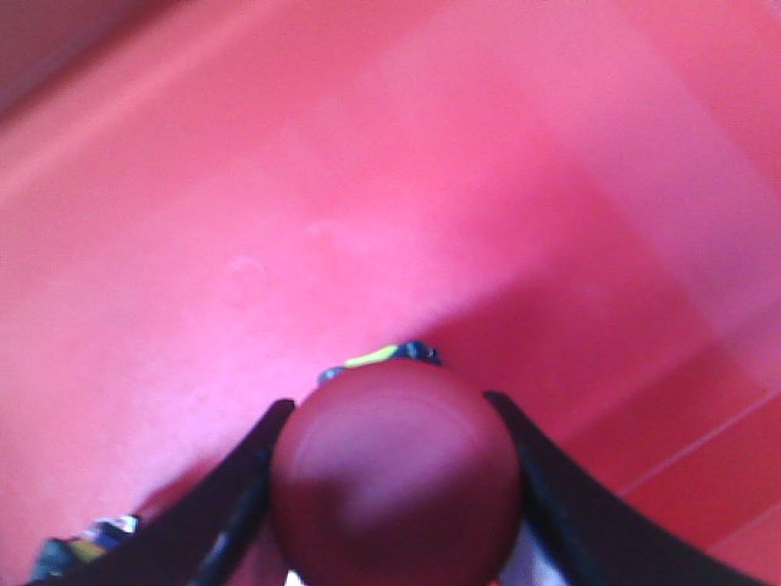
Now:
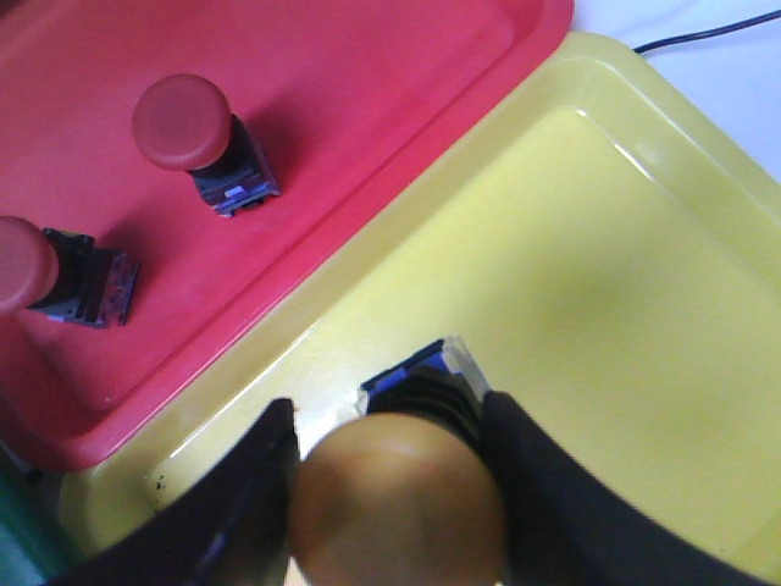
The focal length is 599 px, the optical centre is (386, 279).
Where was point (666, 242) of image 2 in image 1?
out of view
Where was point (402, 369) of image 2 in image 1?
moved
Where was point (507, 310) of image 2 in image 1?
out of view
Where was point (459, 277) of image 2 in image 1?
out of view
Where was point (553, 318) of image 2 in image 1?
out of view
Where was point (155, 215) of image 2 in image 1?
hidden
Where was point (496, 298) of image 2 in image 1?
out of view
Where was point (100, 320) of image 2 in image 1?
out of view
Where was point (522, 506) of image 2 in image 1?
on the gripper
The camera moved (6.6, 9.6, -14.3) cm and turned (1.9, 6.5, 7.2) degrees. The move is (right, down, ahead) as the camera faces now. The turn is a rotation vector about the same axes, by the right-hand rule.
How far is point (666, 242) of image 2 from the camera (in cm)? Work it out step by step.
In image 1: out of view, so can't triangulate
Depth ≈ 28.9 cm
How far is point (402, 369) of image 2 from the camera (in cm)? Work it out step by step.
In image 1: it moved, so can't triangulate
Depth ≈ 13.7 cm
